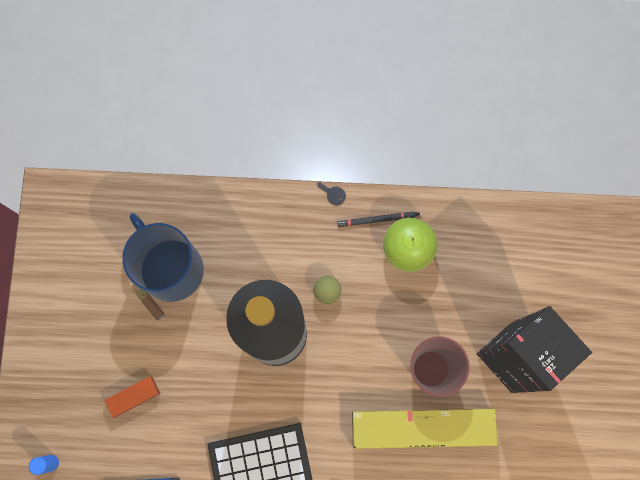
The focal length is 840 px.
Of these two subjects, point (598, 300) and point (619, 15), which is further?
point (619, 15)

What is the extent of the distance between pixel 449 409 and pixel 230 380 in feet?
1.00

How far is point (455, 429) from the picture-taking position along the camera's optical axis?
1.12 m

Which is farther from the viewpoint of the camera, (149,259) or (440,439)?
(149,259)

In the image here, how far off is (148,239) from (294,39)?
1153 millimetres

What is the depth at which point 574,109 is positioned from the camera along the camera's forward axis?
213.9 centimetres

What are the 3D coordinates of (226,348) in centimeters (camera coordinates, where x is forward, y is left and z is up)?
(118.2, 13.1, -15.2)

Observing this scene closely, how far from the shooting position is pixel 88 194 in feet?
4.02

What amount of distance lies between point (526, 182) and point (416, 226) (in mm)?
1035

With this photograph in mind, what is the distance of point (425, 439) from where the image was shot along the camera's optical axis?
1.12 metres

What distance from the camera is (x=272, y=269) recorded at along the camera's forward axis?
120.4 cm

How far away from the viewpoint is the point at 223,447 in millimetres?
1140

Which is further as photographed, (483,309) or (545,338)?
(483,309)

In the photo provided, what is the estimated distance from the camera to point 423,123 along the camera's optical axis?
2132 millimetres

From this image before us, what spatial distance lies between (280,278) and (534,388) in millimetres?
384

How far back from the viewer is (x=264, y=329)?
90.6 cm

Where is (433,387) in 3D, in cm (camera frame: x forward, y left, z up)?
(115.5, -15.6, -20.2)
